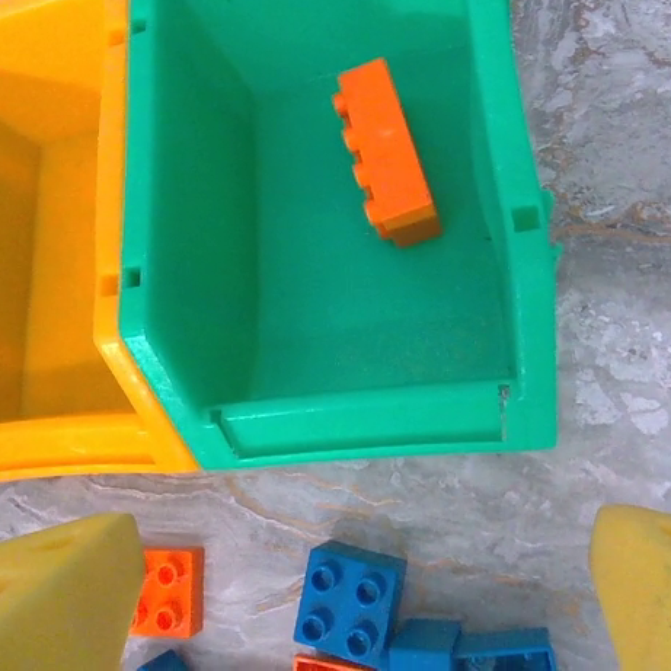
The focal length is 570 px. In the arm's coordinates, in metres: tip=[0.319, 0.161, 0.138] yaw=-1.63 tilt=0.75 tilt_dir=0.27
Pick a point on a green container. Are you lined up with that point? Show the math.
Green container: at (291, 336)
Spot straight below the gripper: (462, 499)
Error right in the image ~ -0.064 m
Error up in the image ~ 0.064 m
Image right, in the arm's axes = (cos(yaw), sin(yaw)) = (cos(-1.63), sin(-1.63)) = (-0.059, -0.998)
Image up, in the arm's axes = (-sin(yaw), cos(yaw)) = (0.998, -0.059)
Move = error right * image right + error up * image up = -0.064 * (-0.059, -0.998) + 0.064 * (0.998, -0.059) = (0.068, 0.060) m
Target = tip + move = (0.319, 0.161) + (0.068, 0.060) = (0.387, 0.221) m
Distance to move = sqrt(0.068**2 + 0.060**2) = 0.091 m
Lined up (within 0.02 m)? 0.091 >= 0.02, so no
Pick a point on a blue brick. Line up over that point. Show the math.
Blue brick: at (352, 584)
Spot straight below the gripper: (462, 499)
Error right in the image ~ -0.037 m
Error up in the image ~ -0.026 m
Image right, in the arm's axes = (cos(yaw), sin(yaw)) = (cos(-1.63), sin(-1.63)) = (-0.059, -0.998)
Image up, in the arm's axes = (-sin(yaw), cos(yaw)) = (0.998, -0.059)
Move = error right * image right + error up * image up = -0.037 * (-0.059, -0.998) + (-0.026) * (0.998, -0.059) = (-0.024, 0.038) m
Target = tip + move = (0.319, 0.161) + (-0.024, 0.038) = (0.295, 0.199) m
Distance to move = sqrt((-0.024)**2 + 0.038**2) = 0.045 m
Lined up before moving (within 0.02 m)? 0.045 >= 0.02, so no
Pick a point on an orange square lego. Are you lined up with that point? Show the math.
Orange square lego: at (169, 612)
Spot straight below the gripper: (462, 499)
Error right in the image ~ -0.110 m
Error up in the image ~ -0.040 m
Image right, in the arm's axes = (cos(yaw), sin(yaw)) = (cos(-1.63), sin(-1.63)) = (-0.059, -0.998)
Image up, in the arm's axes = (-sin(yaw), cos(yaw)) = (0.998, -0.059)
Move = error right * image right + error up * image up = -0.110 * (-0.059, -0.998) + (-0.040) * (0.998, -0.059) = (-0.033, 0.112) m
Target = tip + move = (0.319, 0.161) + (-0.033, 0.112) = (0.286, 0.273) m
Distance to move = sqrt((-0.033)**2 + 0.112**2) = 0.117 m
Lined up (within 0.02 m)? 0.117 >= 0.02, so no
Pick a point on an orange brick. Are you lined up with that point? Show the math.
Orange brick: at (402, 213)
Spot straight below the gripper: (462, 499)
Error right in the image ~ -0.010 m
Error up in the image ~ 0.098 m
Image right, in the arm's axes = (cos(yaw), sin(yaw)) = (cos(-1.63), sin(-1.63)) = (-0.059, -0.998)
Image up, in the arm's axes = (-sin(yaw), cos(yaw)) = (0.998, -0.059)
Move = error right * image right + error up * image up = -0.010 * (-0.059, -0.998) + 0.098 * (0.998, -0.059) = (0.098, 0.004) m
Target = tip + move = (0.319, 0.161) + (0.098, 0.004) = (0.417, 0.165) m
Distance to move = sqrt(0.098**2 + 0.004**2) = 0.098 m
Lined up (within 0.02 m)? 0.098 >= 0.02, so no
